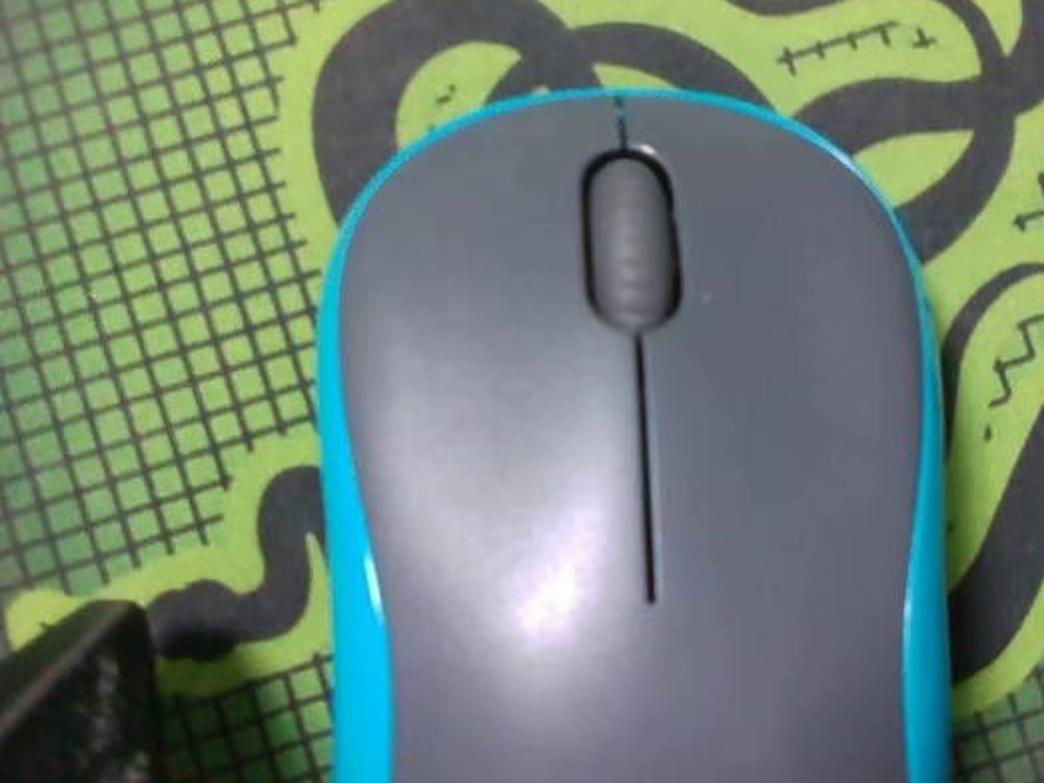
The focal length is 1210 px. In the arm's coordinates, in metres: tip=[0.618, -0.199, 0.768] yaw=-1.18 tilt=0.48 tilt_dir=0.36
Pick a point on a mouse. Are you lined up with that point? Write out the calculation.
Mouse: at (635, 494)
Going straight down, the gripper lands at: (602, 677)
Offset right in the image ≈ 0.001 m
Offset up in the image ≈ 0.018 m
Image right, in the arm's axes = (cos(yaw), sin(yaw)) = (cos(-1.18), sin(-1.18)) = (0.381, -0.925)
Image up, in the arm's axes = (-sin(yaw), cos(yaw)) = (0.925, 0.381)
Move = offset right × image right + offset up × image up = 0.001 × (0.381, -0.925) + 0.018 × (0.925, 0.381) = (0.017, 0.006) m
Goal = tip + move = (0.618, -0.199) + (0.017, 0.006) = (0.635, -0.193) m
Length of the move = √(0.017² + 0.006²) = 0.018 m
Lined up (within 0.02 m)? 0.018 < 0.02, so yes
